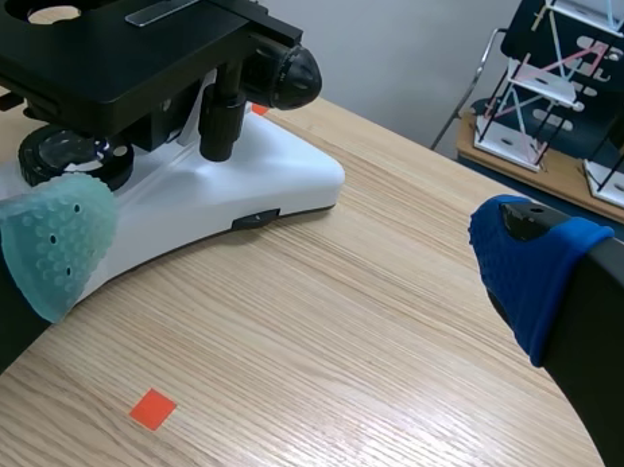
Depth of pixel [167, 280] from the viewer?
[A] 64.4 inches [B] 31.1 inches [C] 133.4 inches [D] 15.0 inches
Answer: [D] 15.0 inches
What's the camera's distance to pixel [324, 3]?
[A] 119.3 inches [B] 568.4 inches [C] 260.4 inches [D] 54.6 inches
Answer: [D] 54.6 inches
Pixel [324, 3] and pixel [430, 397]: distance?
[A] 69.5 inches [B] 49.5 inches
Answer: [B] 49.5 inches
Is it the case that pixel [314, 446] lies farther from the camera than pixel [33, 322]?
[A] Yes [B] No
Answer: [A] Yes
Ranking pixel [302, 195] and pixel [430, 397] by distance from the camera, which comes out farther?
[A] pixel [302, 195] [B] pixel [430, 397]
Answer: [A] pixel [302, 195]
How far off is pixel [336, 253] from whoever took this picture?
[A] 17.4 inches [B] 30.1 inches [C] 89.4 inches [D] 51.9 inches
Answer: [A] 17.4 inches
